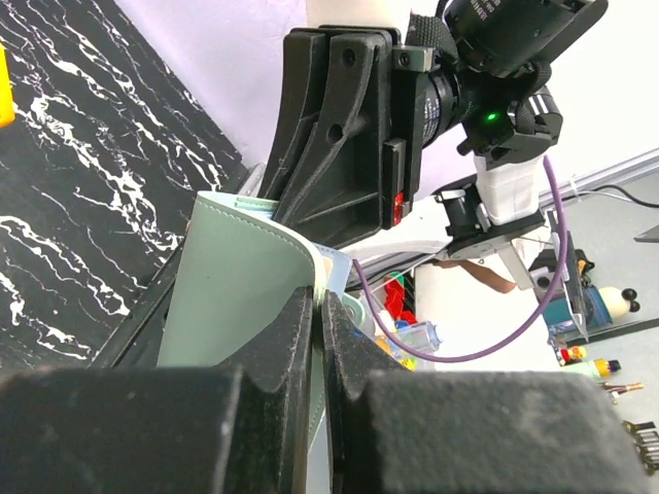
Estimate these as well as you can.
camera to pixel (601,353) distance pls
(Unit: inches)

Around 96.3 in.

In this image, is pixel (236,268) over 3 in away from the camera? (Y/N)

Y.

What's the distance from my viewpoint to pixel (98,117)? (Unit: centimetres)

Around 48.2 cm.

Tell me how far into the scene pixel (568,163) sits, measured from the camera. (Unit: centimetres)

Around 63.8 cm.

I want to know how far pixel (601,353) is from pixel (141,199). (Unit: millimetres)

Around 2840 mm.

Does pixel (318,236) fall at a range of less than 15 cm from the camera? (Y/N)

N.

